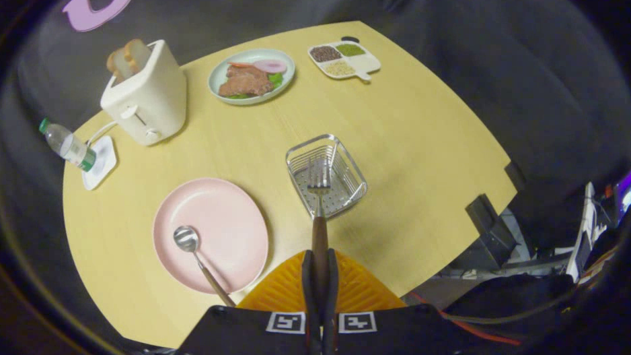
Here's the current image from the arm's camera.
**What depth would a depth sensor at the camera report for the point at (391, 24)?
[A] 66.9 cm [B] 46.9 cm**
[A]

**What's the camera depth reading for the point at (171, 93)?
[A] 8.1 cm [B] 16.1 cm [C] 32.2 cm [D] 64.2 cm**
[C]

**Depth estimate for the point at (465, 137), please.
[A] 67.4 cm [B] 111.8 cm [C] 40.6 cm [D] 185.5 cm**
[C]

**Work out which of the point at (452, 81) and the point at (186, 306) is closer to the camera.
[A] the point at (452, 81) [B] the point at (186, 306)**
[B]

